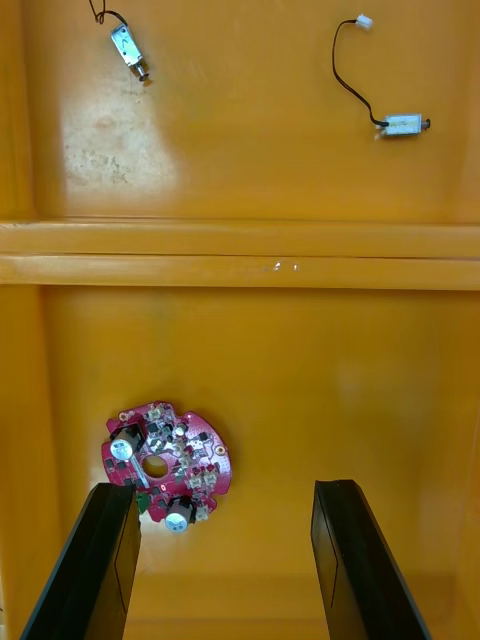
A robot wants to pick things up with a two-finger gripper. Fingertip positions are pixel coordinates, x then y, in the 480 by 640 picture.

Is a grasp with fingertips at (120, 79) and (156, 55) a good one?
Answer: Yes

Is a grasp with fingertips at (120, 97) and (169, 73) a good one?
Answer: No

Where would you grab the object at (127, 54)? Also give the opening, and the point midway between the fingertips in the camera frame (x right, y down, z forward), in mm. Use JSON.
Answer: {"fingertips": [[107, 69], [156, 43]], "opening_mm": 33, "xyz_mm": [-59, -150, 230]}

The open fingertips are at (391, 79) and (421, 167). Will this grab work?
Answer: Yes

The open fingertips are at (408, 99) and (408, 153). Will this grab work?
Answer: Yes

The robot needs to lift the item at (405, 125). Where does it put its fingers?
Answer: [[403, 154], [404, 99]]

